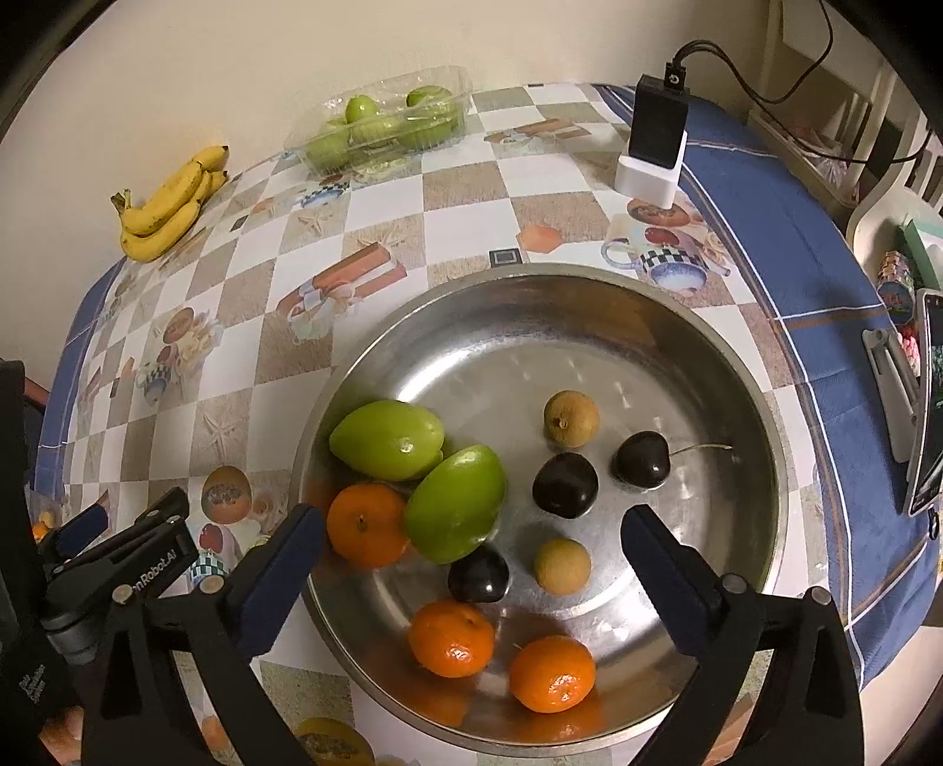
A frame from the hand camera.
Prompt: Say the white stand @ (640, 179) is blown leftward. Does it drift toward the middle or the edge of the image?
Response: The middle

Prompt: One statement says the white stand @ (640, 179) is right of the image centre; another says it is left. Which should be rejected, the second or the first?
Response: The second

